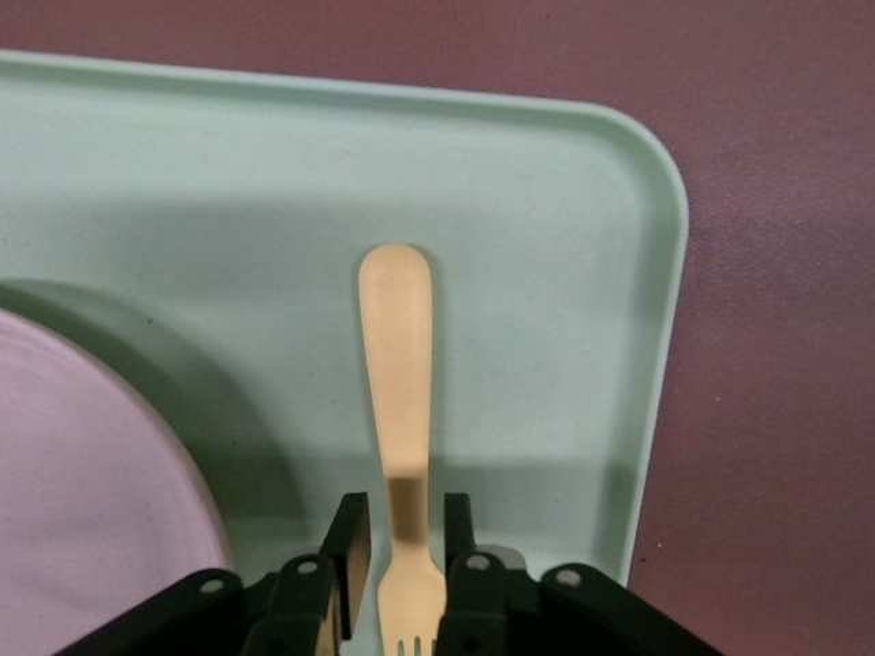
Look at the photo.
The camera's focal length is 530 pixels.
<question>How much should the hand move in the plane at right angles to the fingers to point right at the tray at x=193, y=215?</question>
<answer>6.6 cm to the left, 9.5 cm up.</answer>
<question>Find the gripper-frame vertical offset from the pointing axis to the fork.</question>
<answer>7.7 cm up.</answer>
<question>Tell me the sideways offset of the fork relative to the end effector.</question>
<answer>0.3 cm to the left.</answer>
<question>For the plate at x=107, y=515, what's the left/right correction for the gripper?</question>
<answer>10.3 cm to the left.</answer>
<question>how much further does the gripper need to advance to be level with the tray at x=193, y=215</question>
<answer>~1.1 cm.</answer>
